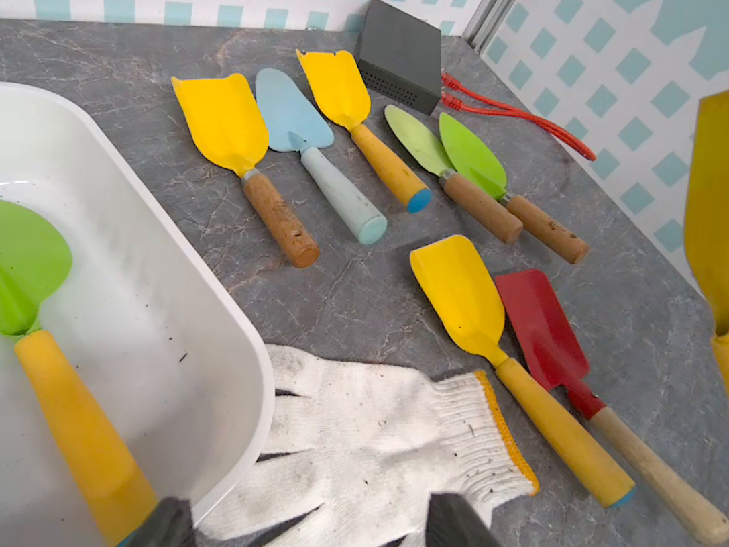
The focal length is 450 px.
### Suppose a hand presses on the camera-view left side of the red shovel at pixel (545, 335) and shoves it sideways; will the red shovel at pixel (545, 335) go toward the gripper or away from the gripper?
[A] away from the gripper
[B] toward the gripper
A

### If this photo were flipped left to right, which half would the red shovel at pixel (545, 335) appear in, right or left?
[A] right
[B] left
B

